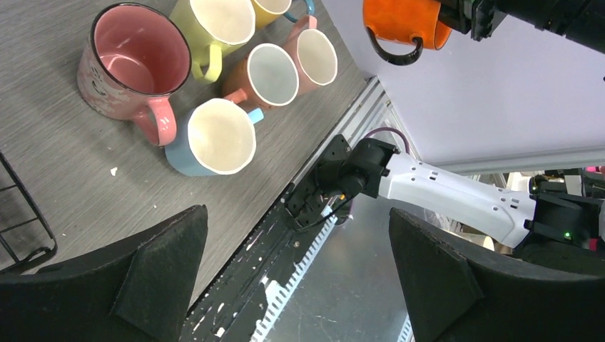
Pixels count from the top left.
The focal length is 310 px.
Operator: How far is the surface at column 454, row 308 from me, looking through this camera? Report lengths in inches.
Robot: approximately 3.3 in
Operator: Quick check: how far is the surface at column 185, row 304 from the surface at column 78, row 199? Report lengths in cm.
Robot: approximately 29.6 cm
